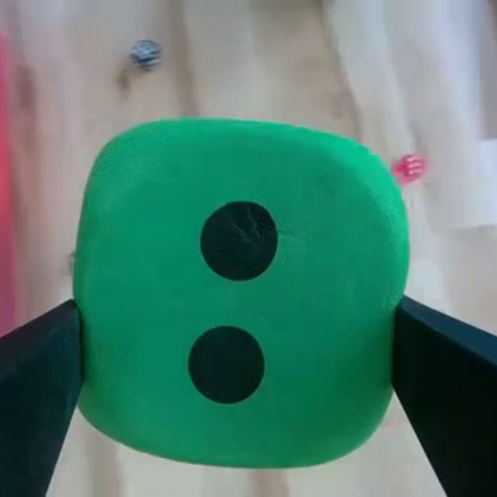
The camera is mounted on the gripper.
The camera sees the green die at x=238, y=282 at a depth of 9.8 cm.
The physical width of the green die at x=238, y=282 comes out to 7.1 cm.
